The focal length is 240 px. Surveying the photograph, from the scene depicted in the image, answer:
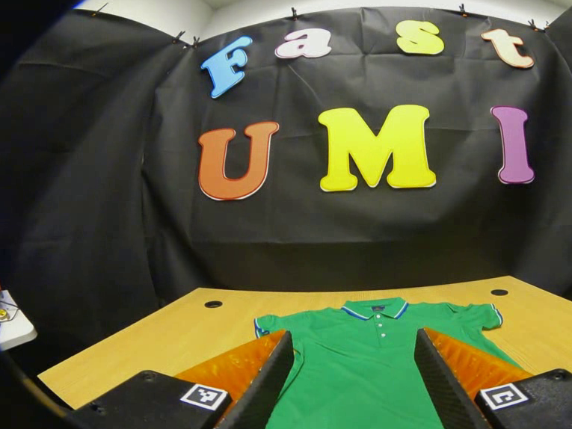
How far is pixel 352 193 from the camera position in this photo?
652mm

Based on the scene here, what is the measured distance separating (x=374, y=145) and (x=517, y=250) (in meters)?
0.615

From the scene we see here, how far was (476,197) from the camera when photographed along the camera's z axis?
526 mm

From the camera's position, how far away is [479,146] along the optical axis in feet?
1.706

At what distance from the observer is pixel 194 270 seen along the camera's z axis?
2.704ft

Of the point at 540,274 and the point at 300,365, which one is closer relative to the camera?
the point at 300,365

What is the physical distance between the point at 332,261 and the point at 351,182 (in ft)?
0.860

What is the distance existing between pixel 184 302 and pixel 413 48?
122.9 cm

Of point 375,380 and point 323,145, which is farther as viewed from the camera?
point 323,145

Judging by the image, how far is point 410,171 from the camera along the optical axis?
23.39 inches

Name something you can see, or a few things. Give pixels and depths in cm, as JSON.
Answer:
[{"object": "wooden table", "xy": [179, 331], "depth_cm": 46.3}]

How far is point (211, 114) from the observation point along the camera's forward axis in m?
0.817

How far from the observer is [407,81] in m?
0.597

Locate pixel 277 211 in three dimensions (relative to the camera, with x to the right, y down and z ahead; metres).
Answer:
(-0.028, -0.009, 0.719)

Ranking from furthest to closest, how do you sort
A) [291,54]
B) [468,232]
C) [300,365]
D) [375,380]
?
[291,54]
[468,232]
[300,365]
[375,380]

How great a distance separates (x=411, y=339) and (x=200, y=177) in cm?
81.4

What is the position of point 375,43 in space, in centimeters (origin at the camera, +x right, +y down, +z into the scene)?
(25.9, -72.4, 62.5)

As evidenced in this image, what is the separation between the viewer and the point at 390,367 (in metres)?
0.280
